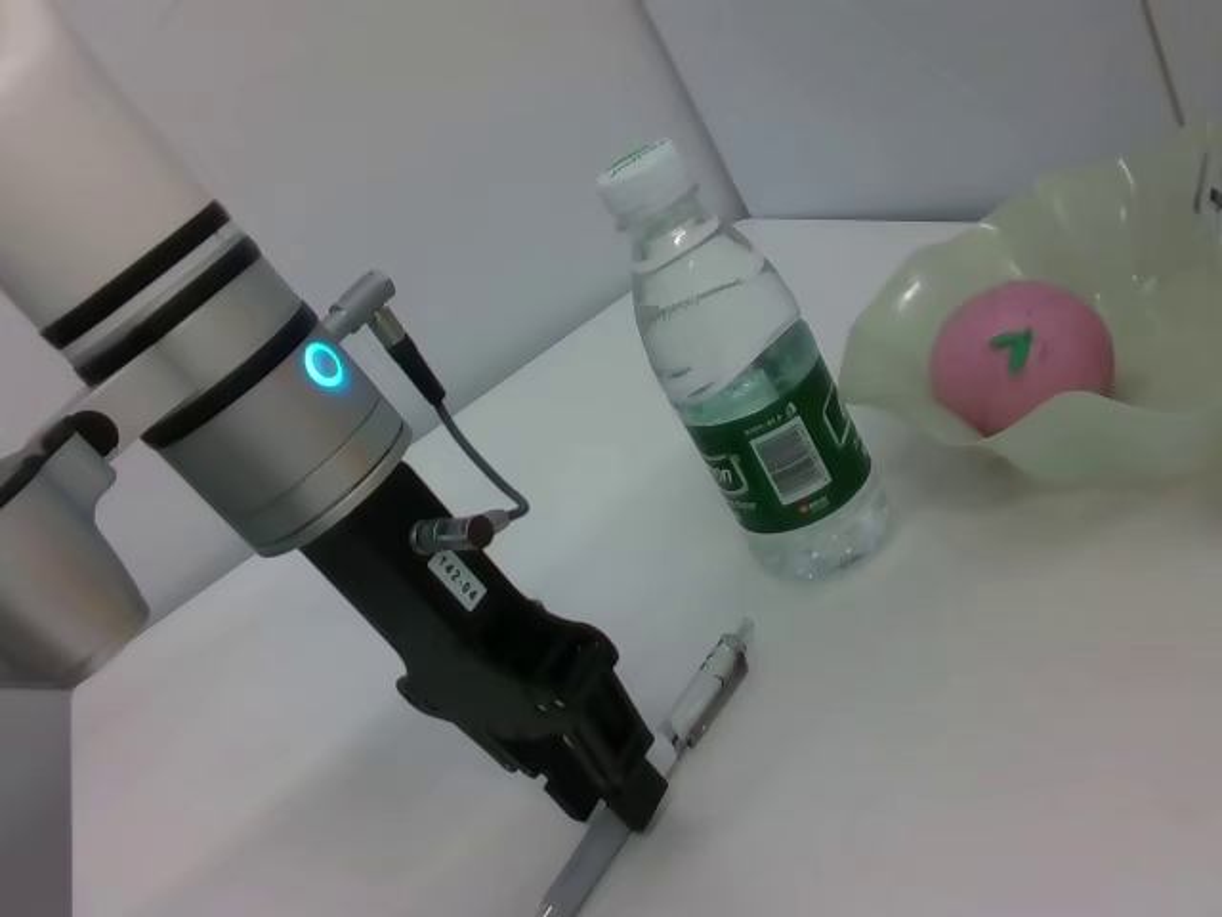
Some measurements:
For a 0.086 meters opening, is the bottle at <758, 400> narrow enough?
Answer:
Yes.
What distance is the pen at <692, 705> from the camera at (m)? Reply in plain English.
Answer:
About 0.420 meters from the camera.
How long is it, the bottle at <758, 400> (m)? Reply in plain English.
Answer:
0.177 meters or so.
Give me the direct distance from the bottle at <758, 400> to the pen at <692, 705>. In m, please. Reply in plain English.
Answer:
0.114 meters
